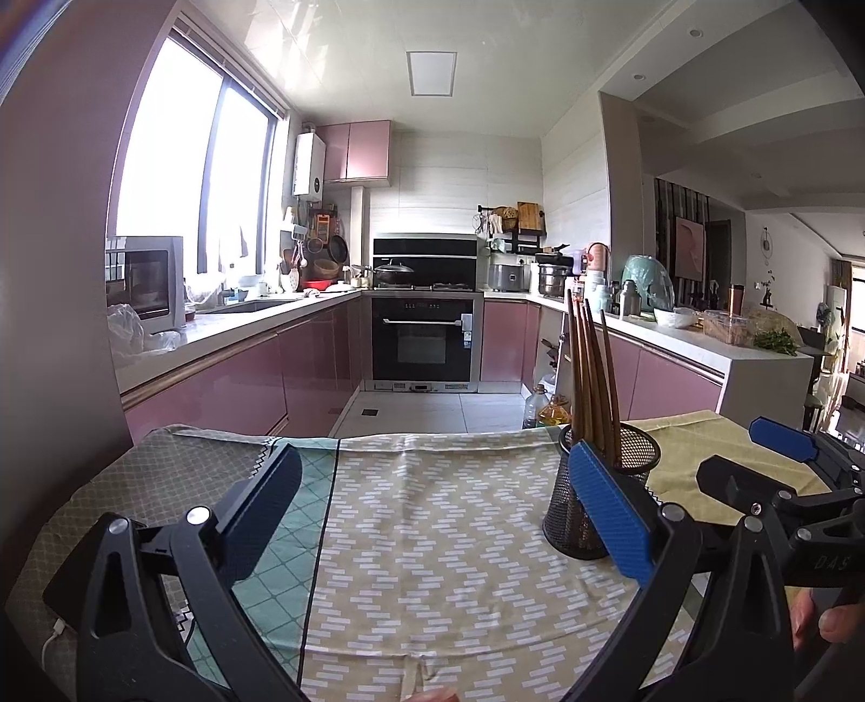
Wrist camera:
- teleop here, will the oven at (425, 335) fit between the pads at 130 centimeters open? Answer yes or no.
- Yes
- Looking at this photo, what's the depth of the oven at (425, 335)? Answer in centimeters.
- I'd estimate 246.0 centimeters.
